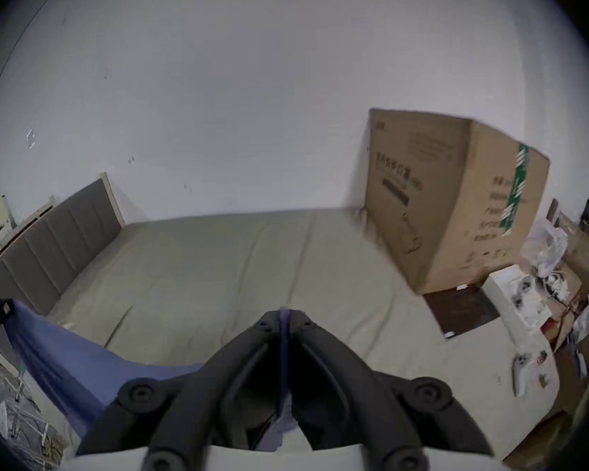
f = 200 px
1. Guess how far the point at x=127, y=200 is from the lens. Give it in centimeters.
96.0 centimeters.
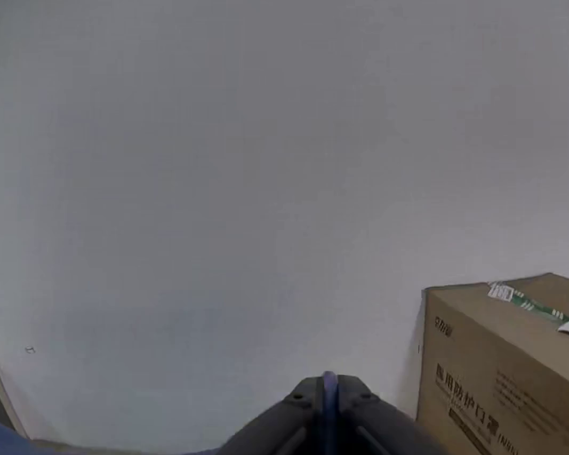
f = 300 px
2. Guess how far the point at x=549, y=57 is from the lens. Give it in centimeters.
66.9 centimeters.
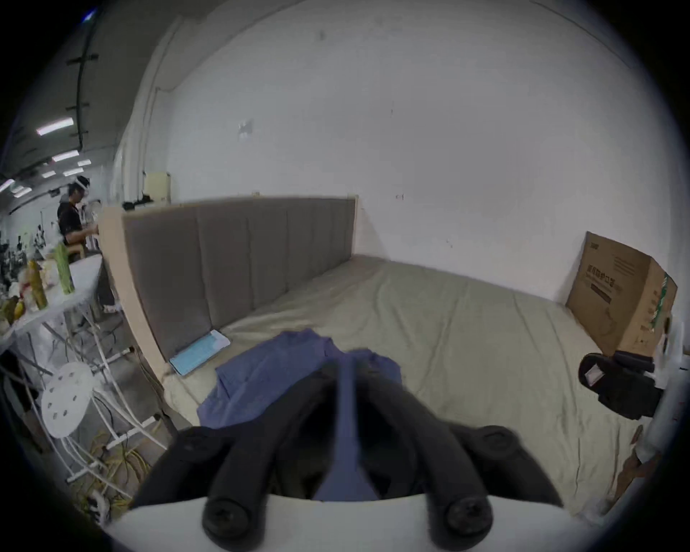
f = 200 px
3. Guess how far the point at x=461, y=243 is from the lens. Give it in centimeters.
103.3 centimeters.
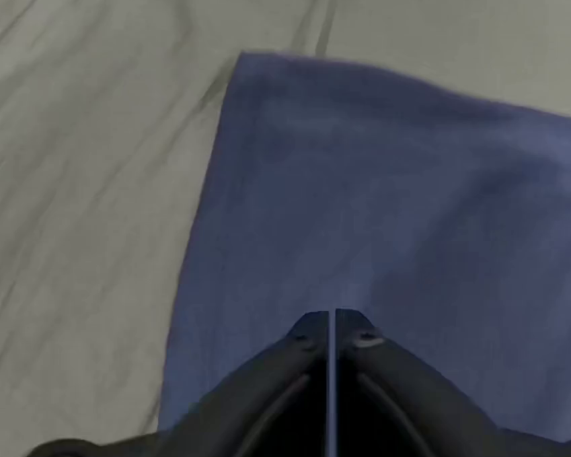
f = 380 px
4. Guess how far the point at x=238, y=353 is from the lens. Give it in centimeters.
15.0 centimeters.
